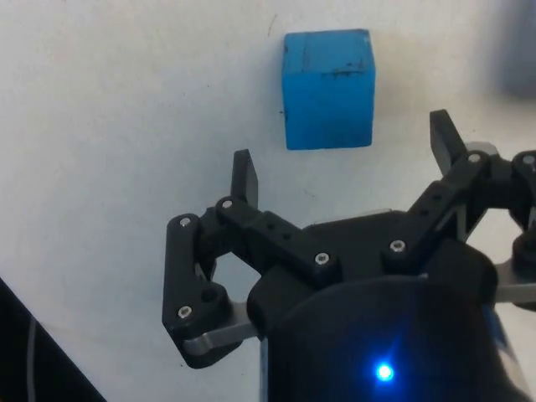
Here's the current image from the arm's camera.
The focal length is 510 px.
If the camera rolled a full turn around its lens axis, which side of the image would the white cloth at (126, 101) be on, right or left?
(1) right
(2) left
(2)
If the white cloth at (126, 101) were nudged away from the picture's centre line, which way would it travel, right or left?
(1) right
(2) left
(2)
